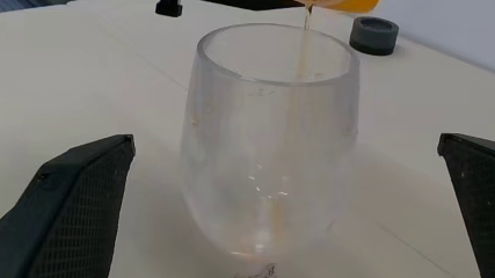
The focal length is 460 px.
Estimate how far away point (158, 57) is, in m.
0.566
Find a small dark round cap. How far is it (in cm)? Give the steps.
Location: (372, 35)
Edge pixels: (350, 31), (396, 40)
Size in the image = √((396 - 350)² + (40 - 31)²) = 47 px
Actual size ≈ 6.2 cm
Depth = focal length × actual size / size in the image = 460 × 6.2 / 47 = 60.7 cm
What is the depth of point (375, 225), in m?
0.335
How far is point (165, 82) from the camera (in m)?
0.513
